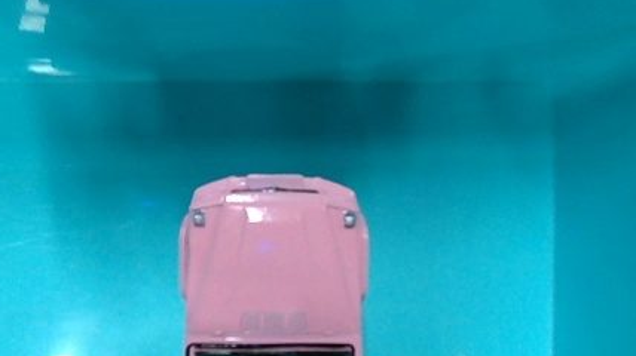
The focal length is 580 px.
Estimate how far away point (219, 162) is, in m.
0.214
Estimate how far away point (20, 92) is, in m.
0.193
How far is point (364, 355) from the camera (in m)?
0.235
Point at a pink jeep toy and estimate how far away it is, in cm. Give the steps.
Pixel: (274, 245)
Edges: (181, 289), (366, 285)
Apparent size = √((366 − 181)² + (289 − 285)²) = 185 px
Actual size ≈ 5.1 cm
Depth = focal length × actual size / apparent size = 580 × 5.1 / 185 = 16.0 cm
